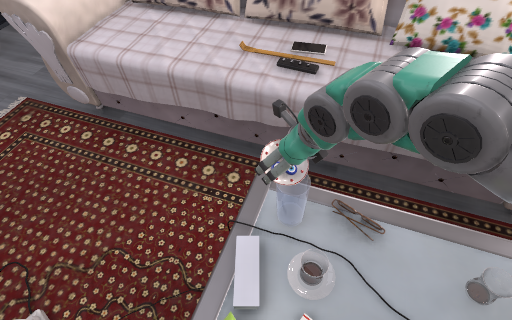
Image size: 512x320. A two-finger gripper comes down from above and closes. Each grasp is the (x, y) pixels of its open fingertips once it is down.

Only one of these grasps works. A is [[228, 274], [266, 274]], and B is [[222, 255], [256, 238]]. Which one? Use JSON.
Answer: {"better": "A", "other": "finger_hits_object"}

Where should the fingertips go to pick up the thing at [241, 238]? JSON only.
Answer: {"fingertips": [[231, 272], [263, 272]]}

